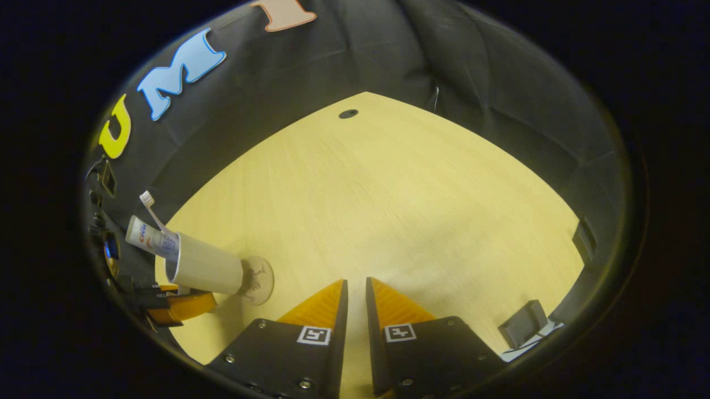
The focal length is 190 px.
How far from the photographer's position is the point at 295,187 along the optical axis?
0.297 m

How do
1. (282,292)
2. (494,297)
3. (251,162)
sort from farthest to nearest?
(251,162), (282,292), (494,297)

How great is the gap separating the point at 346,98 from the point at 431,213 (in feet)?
1.631

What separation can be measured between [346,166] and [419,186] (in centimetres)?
12.2

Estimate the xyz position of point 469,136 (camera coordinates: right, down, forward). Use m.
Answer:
(0.194, -0.128, 0.257)

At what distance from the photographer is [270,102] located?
41.5 cm

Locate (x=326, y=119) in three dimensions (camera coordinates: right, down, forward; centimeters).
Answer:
(-6.9, -23.6, 43.4)

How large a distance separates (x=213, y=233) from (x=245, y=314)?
21.7cm

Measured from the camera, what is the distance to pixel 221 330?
0.155 m

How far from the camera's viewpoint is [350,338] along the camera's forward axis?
135 mm

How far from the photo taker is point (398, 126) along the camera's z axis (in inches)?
12.76

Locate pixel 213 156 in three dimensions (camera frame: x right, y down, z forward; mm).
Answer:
(-444, -170, 446)

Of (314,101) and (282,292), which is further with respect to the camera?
(314,101)

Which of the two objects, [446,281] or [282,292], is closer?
[446,281]

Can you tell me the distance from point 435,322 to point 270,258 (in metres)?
0.224

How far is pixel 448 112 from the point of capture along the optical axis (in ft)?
1.692

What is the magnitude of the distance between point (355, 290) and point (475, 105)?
2.019 ft

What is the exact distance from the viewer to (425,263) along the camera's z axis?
0.163 metres

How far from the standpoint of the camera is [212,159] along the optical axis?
0.452 metres

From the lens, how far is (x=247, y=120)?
0.423 m

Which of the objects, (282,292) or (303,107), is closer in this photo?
(282,292)

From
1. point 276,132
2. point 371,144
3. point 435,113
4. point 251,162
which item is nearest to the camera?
point 371,144

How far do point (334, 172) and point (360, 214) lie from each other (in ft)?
0.330
